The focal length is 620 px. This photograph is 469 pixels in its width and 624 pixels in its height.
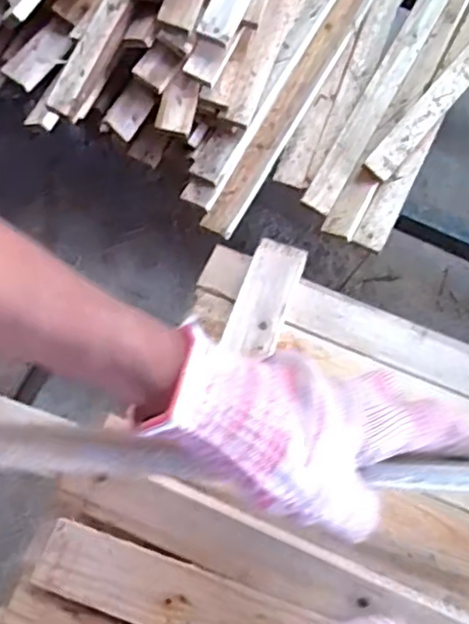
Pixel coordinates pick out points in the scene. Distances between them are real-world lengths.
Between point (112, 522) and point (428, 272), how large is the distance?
72.6 cm

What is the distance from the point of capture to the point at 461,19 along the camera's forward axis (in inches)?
35.76

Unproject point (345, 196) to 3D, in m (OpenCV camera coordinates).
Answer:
(0.153, -0.160, 0.836)

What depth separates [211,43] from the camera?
739mm

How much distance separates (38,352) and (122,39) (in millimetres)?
585

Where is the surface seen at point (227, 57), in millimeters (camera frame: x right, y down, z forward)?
(-9, -318, 755)

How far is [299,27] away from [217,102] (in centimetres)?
18.7

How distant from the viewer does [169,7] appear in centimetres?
71.5

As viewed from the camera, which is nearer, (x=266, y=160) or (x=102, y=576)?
(x=102, y=576)

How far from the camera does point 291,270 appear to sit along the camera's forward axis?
50.8cm

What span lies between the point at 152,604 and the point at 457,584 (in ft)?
0.678

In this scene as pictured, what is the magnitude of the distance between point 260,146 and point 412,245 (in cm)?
33.3

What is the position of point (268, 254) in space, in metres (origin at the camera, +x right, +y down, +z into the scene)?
(0.029, -0.049, 0.518)

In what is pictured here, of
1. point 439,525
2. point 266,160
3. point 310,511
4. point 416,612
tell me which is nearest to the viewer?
point 310,511

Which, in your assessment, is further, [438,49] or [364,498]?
[438,49]

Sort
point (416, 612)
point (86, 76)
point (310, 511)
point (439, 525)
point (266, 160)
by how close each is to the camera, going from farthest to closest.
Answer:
point (266, 160), point (86, 76), point (439, 525), point (416, 612), point (310, 511)

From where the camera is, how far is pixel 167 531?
0.436m

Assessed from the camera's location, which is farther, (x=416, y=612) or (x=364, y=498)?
(x=416, y=612)

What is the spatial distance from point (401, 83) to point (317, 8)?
16.1 cm

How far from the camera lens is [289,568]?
41.7 cm

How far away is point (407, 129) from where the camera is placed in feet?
2.748

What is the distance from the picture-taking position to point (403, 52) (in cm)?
88.4

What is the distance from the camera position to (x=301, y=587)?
41.4cm
